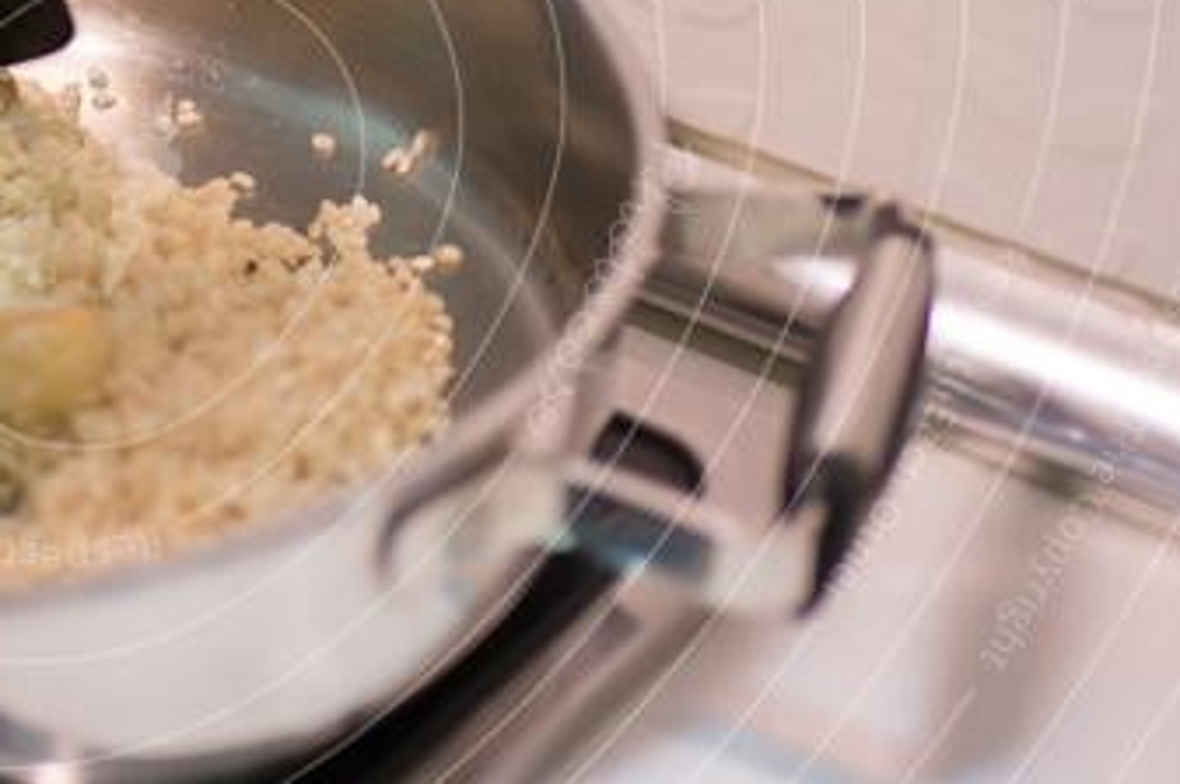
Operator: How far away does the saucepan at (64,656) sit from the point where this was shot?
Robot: 0.608 metres
